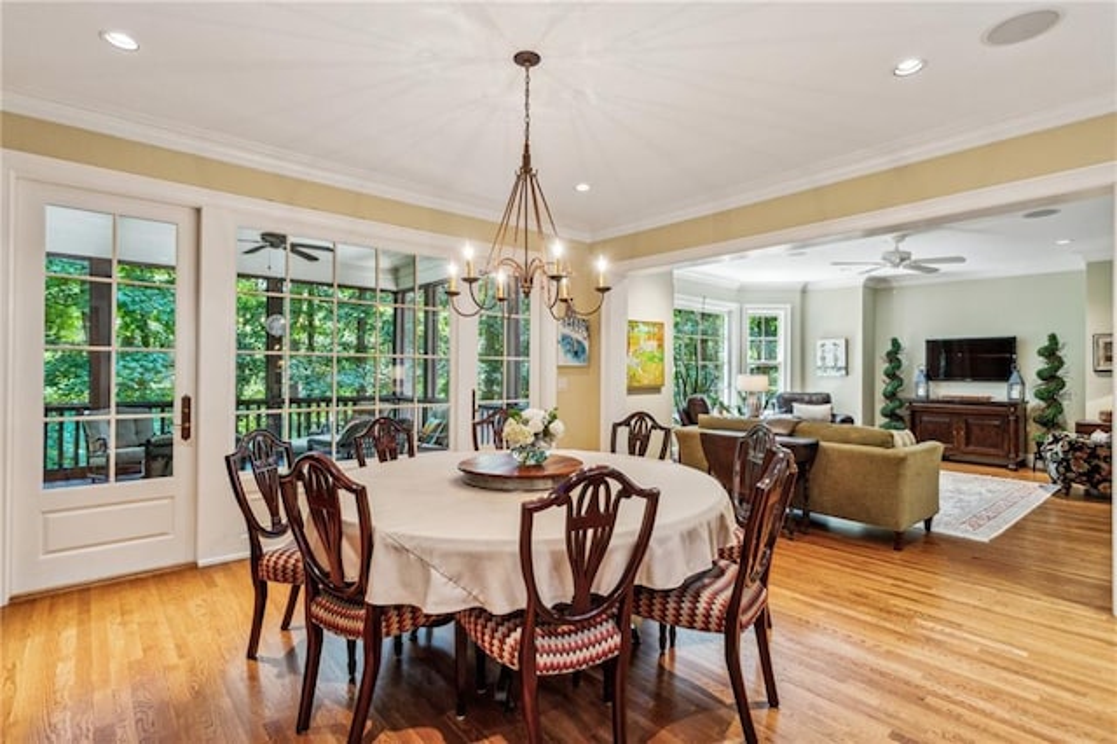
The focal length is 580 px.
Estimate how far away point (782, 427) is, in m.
4.688
